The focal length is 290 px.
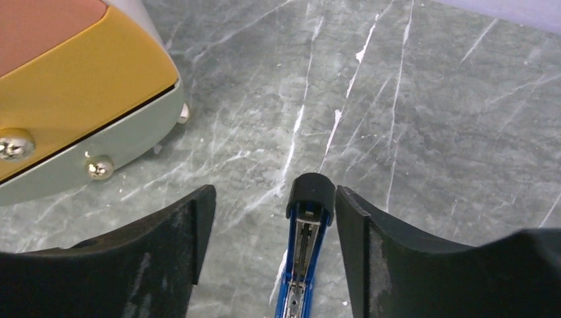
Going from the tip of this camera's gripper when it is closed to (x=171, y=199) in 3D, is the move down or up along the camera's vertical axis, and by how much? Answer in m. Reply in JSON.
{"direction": "down", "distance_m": 0.027}

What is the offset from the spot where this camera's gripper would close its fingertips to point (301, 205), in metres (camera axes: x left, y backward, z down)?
(-0.014, -0.010, 0.008)

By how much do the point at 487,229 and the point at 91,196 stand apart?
16.63 inches

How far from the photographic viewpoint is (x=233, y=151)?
31.7 centimetres

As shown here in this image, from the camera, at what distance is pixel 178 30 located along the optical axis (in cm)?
34.9

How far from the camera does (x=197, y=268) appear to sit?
12.2cm

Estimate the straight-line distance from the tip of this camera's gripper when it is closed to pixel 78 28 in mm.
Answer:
137

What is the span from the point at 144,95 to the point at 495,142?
33.5 centimetres

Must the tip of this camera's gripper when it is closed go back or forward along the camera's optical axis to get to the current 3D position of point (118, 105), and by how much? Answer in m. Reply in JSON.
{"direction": "forward", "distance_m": 0.066}

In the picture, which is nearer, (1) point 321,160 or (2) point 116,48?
(2) point 116,48

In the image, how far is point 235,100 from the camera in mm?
327

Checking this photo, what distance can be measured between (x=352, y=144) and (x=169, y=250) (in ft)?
0.802

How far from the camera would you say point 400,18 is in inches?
12.81

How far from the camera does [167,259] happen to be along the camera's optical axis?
9.1 centimetres

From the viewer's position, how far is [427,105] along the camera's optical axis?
1.003 feet

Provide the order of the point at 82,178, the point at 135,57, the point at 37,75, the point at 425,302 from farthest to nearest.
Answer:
the point at 82,178 > the point at 135,57 > the point at 37,75 > the point at 425,302

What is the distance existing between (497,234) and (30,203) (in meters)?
0.507

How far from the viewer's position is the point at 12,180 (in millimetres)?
233

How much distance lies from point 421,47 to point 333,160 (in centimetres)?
16.1

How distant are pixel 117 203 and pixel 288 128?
0.687ft

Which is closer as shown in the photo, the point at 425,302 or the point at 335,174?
the point at 425,302

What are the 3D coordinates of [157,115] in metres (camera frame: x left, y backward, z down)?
(0.112, -0.250, -0.037)

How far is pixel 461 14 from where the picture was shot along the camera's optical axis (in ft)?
1.048

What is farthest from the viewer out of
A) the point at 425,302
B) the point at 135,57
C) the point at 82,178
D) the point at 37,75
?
the point at 82,178

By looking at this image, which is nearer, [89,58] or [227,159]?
[89,58]

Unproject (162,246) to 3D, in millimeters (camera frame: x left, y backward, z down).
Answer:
(38, -87, 27)

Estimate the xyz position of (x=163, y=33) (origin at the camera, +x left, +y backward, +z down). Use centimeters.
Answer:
(15.1, -35.0, -15.2)
